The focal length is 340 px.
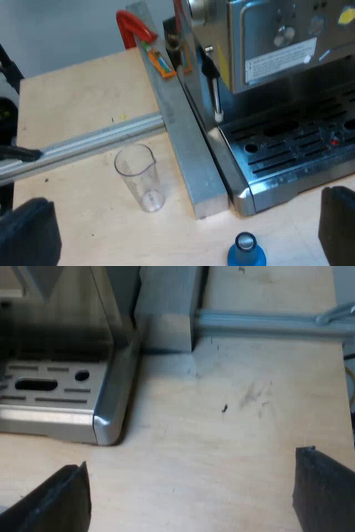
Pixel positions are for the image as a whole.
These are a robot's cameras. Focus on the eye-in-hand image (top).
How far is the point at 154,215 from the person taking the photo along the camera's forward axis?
51.7 cm

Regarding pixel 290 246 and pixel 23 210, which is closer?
pixel 23 210

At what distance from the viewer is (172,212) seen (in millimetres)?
516

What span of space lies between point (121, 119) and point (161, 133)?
0.302 feet

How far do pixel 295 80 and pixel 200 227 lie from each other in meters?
0.263

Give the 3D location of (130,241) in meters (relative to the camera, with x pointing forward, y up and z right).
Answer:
(0.498, -0.148, -0.076)

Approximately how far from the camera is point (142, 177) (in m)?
0.436

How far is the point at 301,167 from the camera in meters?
0.466

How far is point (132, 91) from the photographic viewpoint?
69.9cm

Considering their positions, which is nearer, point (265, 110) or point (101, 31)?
point (265, 110)

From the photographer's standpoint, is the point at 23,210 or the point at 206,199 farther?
the point at 206,199

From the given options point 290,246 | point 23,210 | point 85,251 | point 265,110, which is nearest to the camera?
point 23,210

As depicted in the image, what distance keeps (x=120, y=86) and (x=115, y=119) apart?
0.093 m

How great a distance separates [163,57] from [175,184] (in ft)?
0.835

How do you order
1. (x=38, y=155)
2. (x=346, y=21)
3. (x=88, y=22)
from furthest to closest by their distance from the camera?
(x=88, y=22), (x=38, y=155), (x=346, y=21)

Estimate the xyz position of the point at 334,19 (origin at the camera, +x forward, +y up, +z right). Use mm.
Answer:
(297, 107, 133)

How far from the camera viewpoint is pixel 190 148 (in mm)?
521

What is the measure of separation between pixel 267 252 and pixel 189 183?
0.140m

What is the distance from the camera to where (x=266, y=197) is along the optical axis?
18.26 inches

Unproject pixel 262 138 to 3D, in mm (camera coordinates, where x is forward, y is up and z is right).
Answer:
(504, 5, 120)

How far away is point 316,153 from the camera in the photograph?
475 mm

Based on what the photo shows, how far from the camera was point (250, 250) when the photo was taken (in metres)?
0.393

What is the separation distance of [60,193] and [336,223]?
0.529 metres
